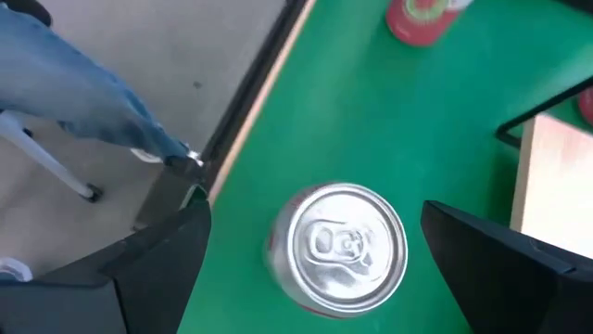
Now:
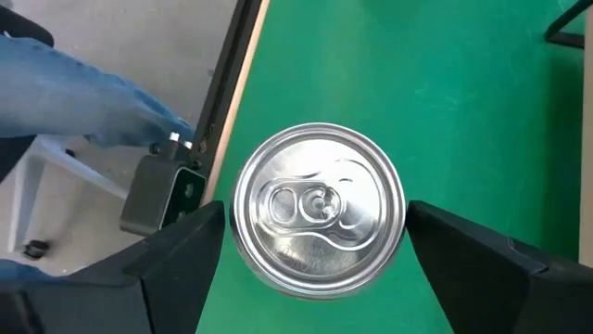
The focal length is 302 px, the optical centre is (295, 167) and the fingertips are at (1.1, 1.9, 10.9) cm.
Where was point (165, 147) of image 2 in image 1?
[184, 163]
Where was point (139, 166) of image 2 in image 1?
[162, 177]
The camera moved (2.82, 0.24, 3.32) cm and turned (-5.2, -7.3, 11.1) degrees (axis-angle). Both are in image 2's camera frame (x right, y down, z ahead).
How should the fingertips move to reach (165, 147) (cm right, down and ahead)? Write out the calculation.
Same point in image 1: (184, 163)
Lens distortion: small
With the camera's turn undone = (184, 163) rotated by (5.2, 7.3, -11.1) degrees = (224, 153)
Shift in x = 224 - 165 = 59 px
Pixels from centre = 224 - 295 = -71 px
Depth = (focal length × move right - pixels from centre × move ahead) / shift = (302 × 2.82 - (-71) × 3.32) / 59 = (851.64 - (-235.72)) / 59 = 1087.36 / 59 = 18.4 cm
Right of the camera = (x - centre x) × depth / focal length = (165 - 295) × 18.4 / 302 = -7.9 cm
Down from the camera = (y - centre y) × depth / focal length = (147 - 167) × 18.4 / 302 = -1.2 cm
Offset = (right, down, depth) - fingertips = (-7.9, -1.2, 18.4) - (1.1, 1.9, 10.9) = (-9.0, -3.1, 7.5) cm
Would closing now pinch that exact spot? no
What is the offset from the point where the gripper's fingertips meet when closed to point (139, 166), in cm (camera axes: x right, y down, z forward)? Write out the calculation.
Same point in image 1: (162, 177)
Lens distortion: small
With the camera's turn undone = (162, 177) rotated by (5.2, 7.3, -11.1) degrees = (207, 170)
Shift in x = 207 - 139 = 68 px
Pixels from centre = 207 - 295 = -88 px
Depth = (focal length × move right - pixels from centre × move ahead) / shift = (302 × 2.82 - (-88) × 3.32) / 68 = (851.64 - (-292.16)) / 68 = 1143.8 / 68 = 16.8 cm
Right of the camera = (x - centre x) × depth / focal length = (139 - 295) × 16.8 / 302 = -8.7 cm
Down from the camera = (y - centre y) × depth / focal length = (166 - 167) × 16.8 / 302 = -0.1 cm
Offset = (right, down, depth) - fingertips = (-8.7, -0.1, 16.8) - (1.1, 1.9, 10.9) = (-9.8, -2.0, 5.9) cm
Would closing now pinch that exact spot? no
